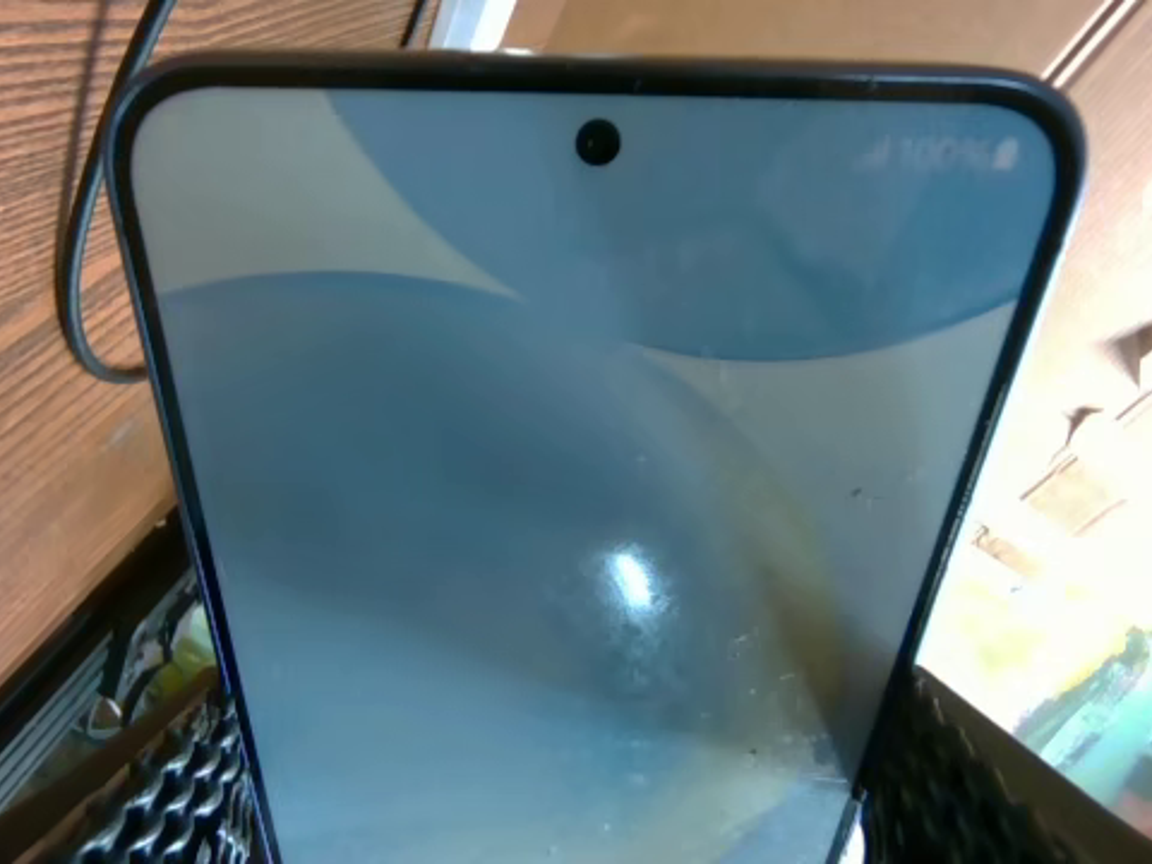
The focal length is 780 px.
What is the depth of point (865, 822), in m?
0.096
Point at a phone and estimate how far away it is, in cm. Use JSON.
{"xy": [589, 310], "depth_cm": 6.3}
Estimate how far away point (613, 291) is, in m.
0.062
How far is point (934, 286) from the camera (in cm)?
6.2
